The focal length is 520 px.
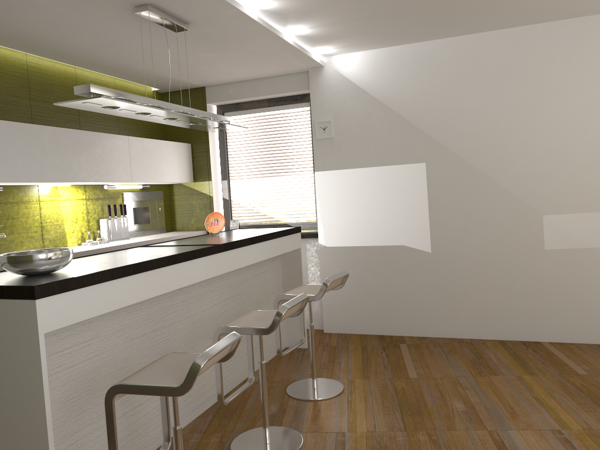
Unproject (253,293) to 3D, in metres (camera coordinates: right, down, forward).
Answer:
(-0.38, 0.57, 4.28)

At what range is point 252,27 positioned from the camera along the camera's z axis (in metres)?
3.81

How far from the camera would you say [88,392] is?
255 centimetres

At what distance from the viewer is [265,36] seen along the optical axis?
403cm

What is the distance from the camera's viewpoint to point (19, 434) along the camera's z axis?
212cm

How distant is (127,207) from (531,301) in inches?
155

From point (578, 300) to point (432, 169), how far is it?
1682 millimetres

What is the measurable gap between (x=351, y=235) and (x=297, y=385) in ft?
5.75

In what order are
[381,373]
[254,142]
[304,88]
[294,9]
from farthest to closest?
[254,142], [304,88], [381,373], [294,9]

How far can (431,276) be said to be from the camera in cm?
489

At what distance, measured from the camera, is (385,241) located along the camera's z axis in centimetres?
502

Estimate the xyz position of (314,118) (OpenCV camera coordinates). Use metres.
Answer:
(0.14, -1.07, 5.18)

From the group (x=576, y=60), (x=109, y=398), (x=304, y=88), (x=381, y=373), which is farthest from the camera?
(x=304, y=88)

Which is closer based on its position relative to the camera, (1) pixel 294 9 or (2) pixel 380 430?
(2) pixel 380 430

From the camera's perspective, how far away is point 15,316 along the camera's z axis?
208 centimetres

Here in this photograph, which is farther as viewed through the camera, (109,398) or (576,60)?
(576,60)

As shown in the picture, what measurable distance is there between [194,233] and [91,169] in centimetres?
147

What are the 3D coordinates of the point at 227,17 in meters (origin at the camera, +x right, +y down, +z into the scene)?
(-0.50, -1.42, 3.57)

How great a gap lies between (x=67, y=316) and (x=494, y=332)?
12.5 ft

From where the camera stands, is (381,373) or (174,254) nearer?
(174,254)

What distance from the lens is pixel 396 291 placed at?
5.02m

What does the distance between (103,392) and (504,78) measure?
3987 millimetres

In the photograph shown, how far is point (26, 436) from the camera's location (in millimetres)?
2110
